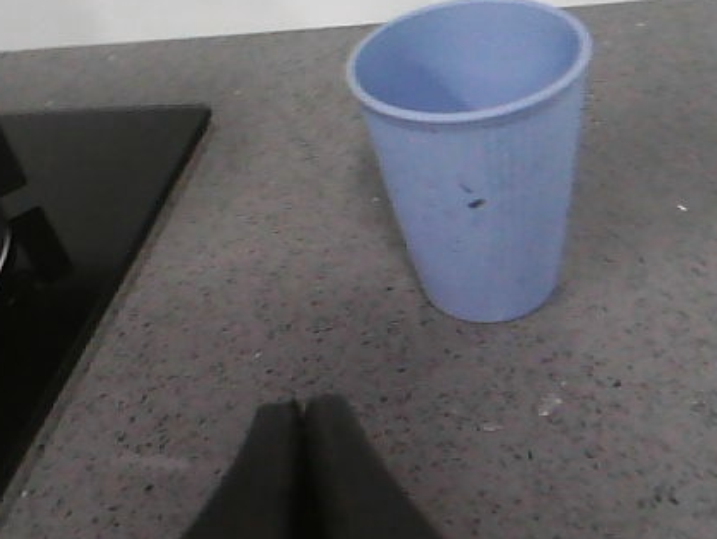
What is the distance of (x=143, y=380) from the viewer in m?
0.352

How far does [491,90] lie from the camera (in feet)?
1.061

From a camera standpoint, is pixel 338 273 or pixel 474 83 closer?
pixel 474 83

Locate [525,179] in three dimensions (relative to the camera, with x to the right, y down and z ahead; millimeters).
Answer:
(56, -30, 284)

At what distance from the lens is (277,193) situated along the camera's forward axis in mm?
437

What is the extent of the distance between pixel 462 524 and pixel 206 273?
0.576ft

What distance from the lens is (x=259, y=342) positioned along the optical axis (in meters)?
0.357

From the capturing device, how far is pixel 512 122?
0.864ft

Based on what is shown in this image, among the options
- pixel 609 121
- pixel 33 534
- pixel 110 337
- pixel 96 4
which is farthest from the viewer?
pixel 96 4

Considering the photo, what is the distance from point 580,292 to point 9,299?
262 millimetres

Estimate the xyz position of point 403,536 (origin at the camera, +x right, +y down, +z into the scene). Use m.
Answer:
(0.004, 0.024, 0.076)

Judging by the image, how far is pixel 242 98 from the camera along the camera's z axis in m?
0.514

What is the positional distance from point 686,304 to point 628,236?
0.045 metres

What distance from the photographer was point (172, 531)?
297 mm

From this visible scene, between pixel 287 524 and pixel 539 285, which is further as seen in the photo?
pixel 539 285

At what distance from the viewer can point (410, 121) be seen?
0.266 meters

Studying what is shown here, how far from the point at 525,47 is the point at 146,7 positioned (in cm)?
35.8

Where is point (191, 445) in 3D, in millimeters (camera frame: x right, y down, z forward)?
(-64, 67, 323)

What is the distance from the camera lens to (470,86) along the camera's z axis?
32.5cm

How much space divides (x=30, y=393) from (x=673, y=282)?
0.875 feet

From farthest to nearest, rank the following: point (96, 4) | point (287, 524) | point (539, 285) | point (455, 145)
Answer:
point (96, 4) → point (539, 285) → point (455, 145) → point (287, 524)

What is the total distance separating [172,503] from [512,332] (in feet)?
0.477

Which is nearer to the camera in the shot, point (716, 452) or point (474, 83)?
point (716, 452)
